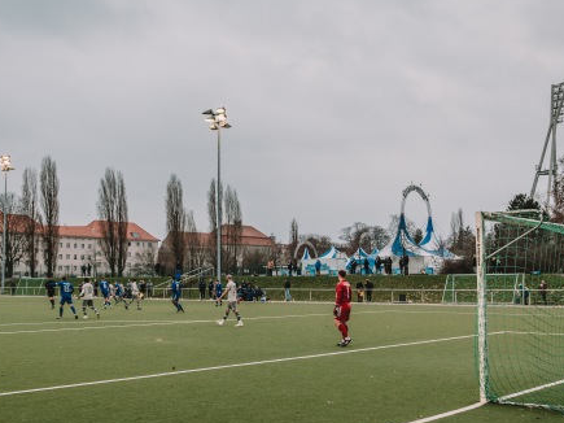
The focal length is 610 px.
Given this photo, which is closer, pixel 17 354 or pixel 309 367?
pixel 309 367

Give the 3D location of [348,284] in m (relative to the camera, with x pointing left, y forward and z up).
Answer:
(-1.65, 15.28, -1.84)

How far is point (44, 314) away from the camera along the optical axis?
29490mm

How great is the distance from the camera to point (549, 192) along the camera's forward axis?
47.1m

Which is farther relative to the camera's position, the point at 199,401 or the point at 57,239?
the point at 57,239

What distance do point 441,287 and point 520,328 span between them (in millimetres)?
25914

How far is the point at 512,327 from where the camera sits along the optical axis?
67.9 ft

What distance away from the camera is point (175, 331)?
1974cm

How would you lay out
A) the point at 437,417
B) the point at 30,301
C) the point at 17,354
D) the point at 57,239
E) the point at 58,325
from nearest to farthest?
the point at 437,417
the point at 17,354
the point at 58,325
the point at 30,301
the point at 57,239

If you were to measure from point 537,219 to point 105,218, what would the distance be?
219 feet

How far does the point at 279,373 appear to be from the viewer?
36.1ft

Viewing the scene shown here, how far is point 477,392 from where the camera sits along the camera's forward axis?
9091 mm

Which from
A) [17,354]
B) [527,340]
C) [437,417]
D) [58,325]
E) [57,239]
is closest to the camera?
[437,417]

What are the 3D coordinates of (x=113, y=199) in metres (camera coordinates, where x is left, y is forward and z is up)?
(19.86, 71.22, 1.44)

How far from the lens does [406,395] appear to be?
888 cm

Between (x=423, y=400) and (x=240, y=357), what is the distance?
18.3 feet

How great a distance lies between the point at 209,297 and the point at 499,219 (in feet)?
142

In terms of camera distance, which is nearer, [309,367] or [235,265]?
[309,367]

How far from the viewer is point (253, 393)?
29.5 feet

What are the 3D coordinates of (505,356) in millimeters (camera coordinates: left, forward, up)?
(-4863, 13372, -3159)

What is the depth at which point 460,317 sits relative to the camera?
88.5ft

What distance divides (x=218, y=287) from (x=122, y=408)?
30.3 meters

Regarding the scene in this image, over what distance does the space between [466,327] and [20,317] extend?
1930cm
